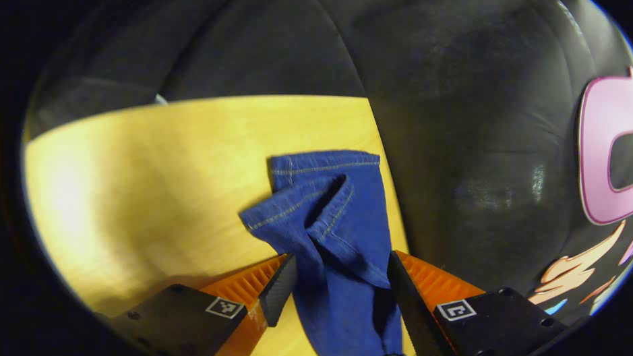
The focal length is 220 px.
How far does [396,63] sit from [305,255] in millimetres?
307

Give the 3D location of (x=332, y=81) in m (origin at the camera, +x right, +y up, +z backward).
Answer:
(0.023, 0.185, -0.333)

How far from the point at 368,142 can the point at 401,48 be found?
0.564 feet

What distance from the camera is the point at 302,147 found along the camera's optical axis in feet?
0.609

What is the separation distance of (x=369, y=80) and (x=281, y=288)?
328 millimetres

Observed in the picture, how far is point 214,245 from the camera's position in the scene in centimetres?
11.4

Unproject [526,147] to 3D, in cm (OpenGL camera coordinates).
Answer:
(29.2, 4.2, -19.2)

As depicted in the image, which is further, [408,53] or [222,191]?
[408,53]

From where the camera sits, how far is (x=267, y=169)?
0.154m

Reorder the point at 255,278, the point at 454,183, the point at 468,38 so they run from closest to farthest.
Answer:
1. the point at 255,278
2. the point at 468,38
3. the point at 454,183

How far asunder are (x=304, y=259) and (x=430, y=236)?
1.029ft

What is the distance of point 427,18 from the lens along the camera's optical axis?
0.635ft

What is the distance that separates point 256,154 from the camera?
0.488ft

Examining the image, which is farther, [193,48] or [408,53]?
[193,48]

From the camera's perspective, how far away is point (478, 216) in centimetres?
27.6

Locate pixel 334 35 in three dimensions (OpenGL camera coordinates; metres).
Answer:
(0.022, 0.265, -0.282)

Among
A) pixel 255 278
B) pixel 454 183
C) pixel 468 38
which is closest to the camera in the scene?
pixel 255 278

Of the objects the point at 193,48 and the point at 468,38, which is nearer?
the point at 468,38

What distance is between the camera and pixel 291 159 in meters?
0.159

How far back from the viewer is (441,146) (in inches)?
11.01

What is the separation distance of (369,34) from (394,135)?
0.637 ft

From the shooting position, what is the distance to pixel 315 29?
287 millimetres

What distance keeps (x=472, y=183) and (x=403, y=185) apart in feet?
0.395
